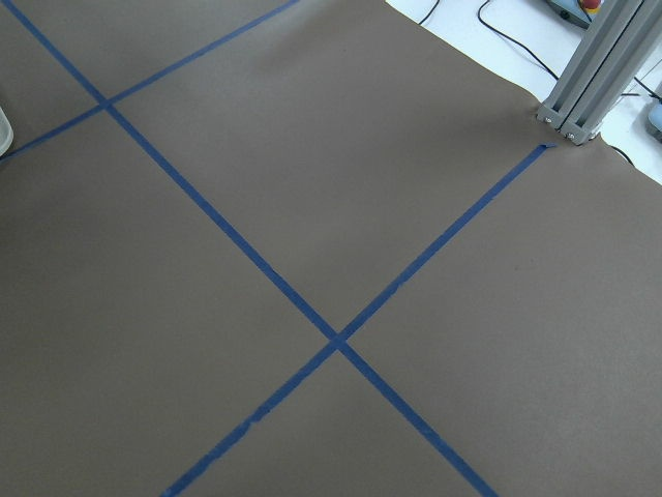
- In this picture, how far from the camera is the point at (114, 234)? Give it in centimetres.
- About 48.8 centimetres
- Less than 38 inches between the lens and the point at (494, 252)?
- Yes
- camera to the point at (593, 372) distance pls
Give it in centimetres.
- About 43.7 centimetres
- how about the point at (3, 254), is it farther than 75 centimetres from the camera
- No
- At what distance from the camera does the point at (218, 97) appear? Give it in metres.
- About 0.584 metres
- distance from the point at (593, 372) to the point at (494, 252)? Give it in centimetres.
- About 14.2 centimetres
